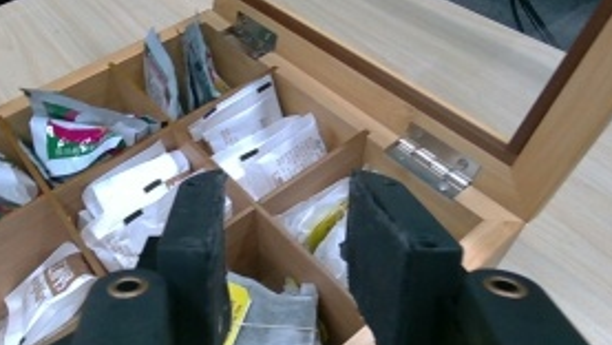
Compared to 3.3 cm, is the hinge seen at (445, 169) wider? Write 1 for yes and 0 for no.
0
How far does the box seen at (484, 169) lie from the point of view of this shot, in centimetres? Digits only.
21
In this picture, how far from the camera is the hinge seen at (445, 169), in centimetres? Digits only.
22
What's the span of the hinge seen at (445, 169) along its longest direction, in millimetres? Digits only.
38
